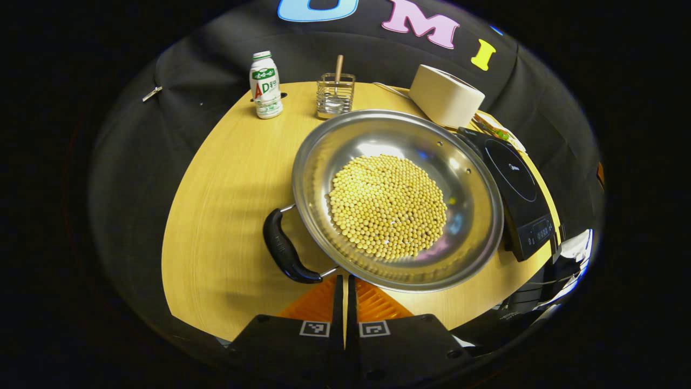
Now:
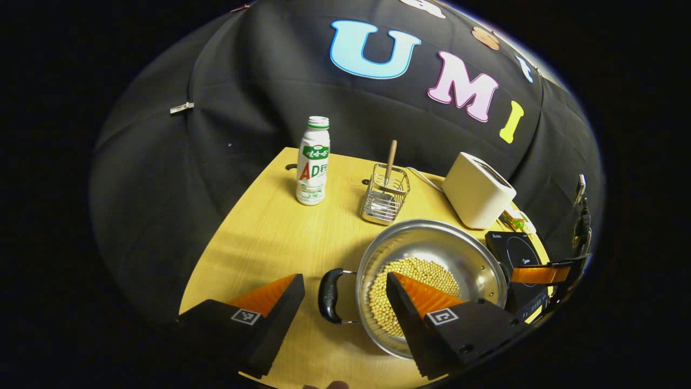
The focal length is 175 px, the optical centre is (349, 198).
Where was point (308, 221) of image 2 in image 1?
[268, 128]
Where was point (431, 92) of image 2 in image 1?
[385, 24]
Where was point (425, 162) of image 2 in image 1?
[393, 80]
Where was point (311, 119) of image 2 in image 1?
[256, 54]
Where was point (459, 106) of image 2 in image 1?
[418, 34]
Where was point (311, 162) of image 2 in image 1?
[260, 81]
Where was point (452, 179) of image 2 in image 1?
[416, 87]
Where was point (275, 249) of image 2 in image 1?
[237, 155]
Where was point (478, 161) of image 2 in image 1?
[440, 71]
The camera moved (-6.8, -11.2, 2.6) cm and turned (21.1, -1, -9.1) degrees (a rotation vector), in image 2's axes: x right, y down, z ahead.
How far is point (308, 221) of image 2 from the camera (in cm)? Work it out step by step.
In image 1: (268, 128)
Lens distortion: too large to triangulate
Estimated depth ≈ 32.7 cm
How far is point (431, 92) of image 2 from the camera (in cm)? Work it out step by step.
In image 1: (385, 24)
Lens distortion: too large to triangulate
Estimated depth ≈ 50.1 cm
